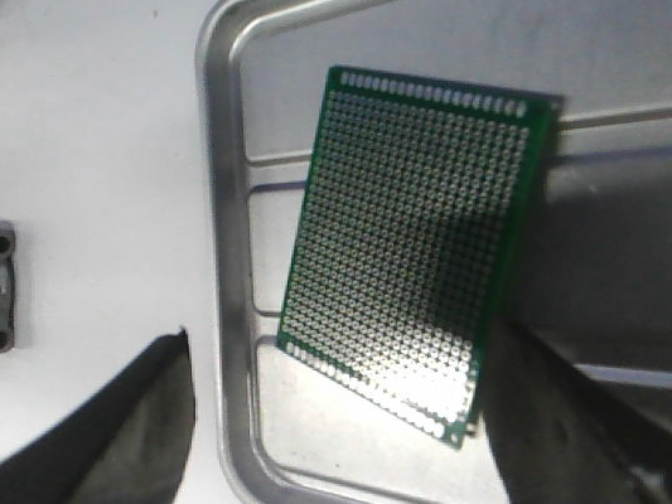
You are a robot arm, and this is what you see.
Q: How far must the jaws travel forward to reach the level of the shallow silver-grey metal tray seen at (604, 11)? Tell me briefly.
A: 0.034 m or so.
Q: Tell me whether the shallow silver-grey metal tray is left or right of the end effector. Tell me briefly.
A: My answer: right.
Q: The thin green circuit board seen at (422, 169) is on the left or the right of the end effector? Tell me briefly.
A: The answer is right.
